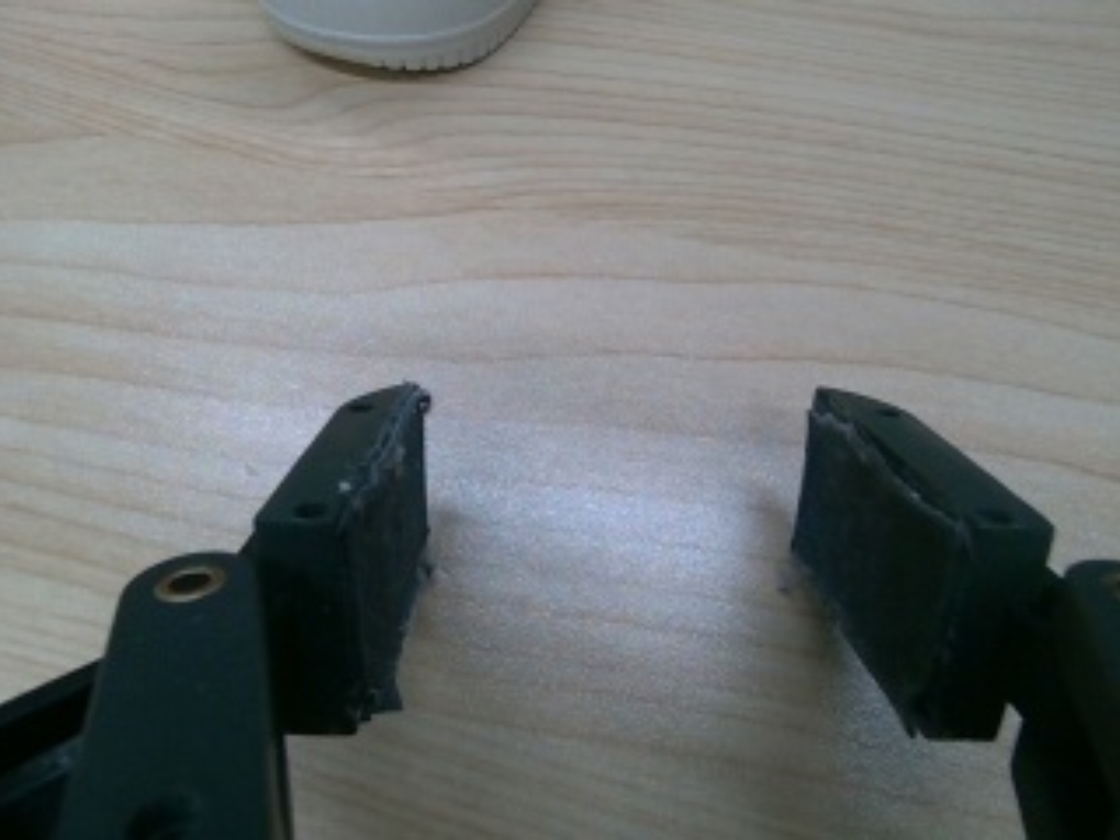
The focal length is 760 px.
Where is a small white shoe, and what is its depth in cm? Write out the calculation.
Location: (446, 36)
Opposite edges: (285, 35), (509, 35)
Size in pixels = 509 − 285 = 224 px
Actual size ≈ 4.6 cm
Distance from the camera = focal length × actual size ÷ size in pixels = 760 × 4.6 ÷ 224 = 15.6 cm
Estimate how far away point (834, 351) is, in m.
0.13
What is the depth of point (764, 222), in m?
0.14
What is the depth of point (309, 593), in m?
0.06
